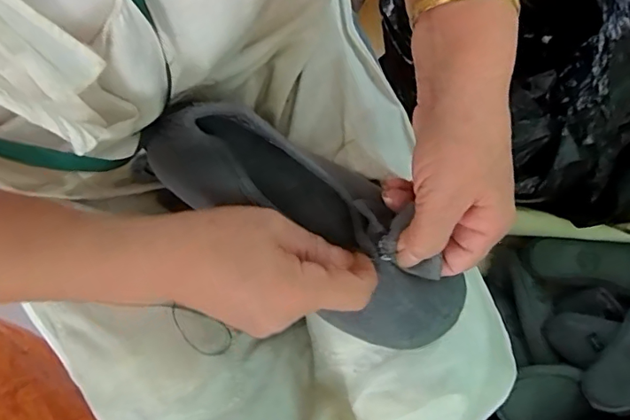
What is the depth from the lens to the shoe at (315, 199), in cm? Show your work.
Edge pixels: (176, 108), (448, 332)
Real span parallel to the image plane ≈ 22.9 cm
Span in the image = √((448 − 176)² + (332 − 108)²) = 352 px
Focal length ≈ 500 px
Distance from the camera = focal length × real span ÷ span in the image = 500 × 22.9 ÷ 352 = 32.5 cm
